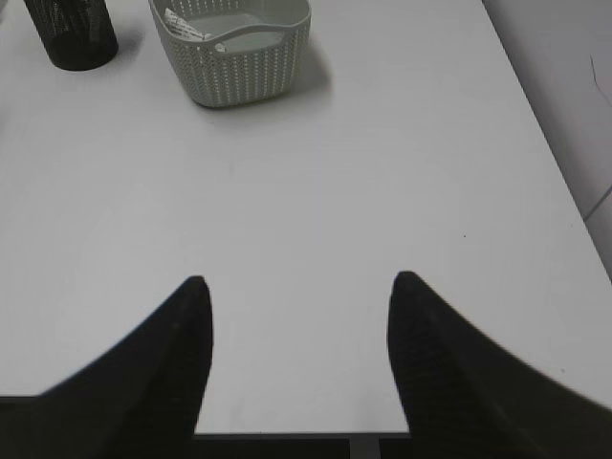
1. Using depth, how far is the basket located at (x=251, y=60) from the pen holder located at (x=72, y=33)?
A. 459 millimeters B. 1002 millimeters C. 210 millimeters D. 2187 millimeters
C. 210 millimeters
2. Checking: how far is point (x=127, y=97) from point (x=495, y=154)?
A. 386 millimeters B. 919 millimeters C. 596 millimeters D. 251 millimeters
A. 386 millimeters
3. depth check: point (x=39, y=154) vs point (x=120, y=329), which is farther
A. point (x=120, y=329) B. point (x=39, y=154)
B. point (x=39, y=154)
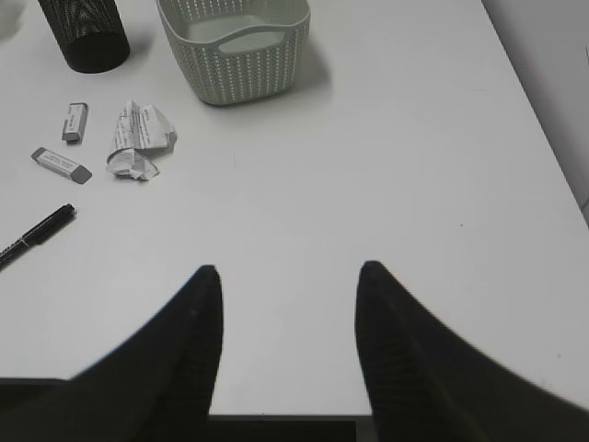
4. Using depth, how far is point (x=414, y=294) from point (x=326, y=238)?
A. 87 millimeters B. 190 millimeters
A. 87 millimeters
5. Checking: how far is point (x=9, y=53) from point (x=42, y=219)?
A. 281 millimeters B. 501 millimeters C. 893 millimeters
A. 281 millimeters
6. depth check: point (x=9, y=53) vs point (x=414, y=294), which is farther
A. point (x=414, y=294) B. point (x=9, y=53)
B. point (x=9, y=53)
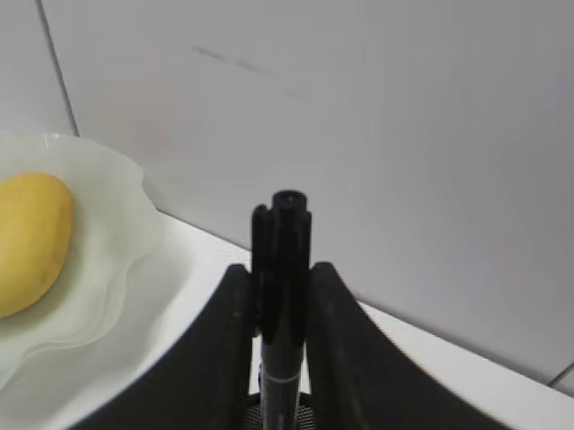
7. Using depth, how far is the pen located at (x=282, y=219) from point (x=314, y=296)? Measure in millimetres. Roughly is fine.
18 millimeters
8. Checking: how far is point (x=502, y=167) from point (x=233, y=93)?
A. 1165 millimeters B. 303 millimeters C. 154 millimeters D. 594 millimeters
C. 154 millimeters
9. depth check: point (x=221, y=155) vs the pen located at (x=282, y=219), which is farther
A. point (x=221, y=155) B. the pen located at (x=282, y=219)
A. point (x=221, y=155)
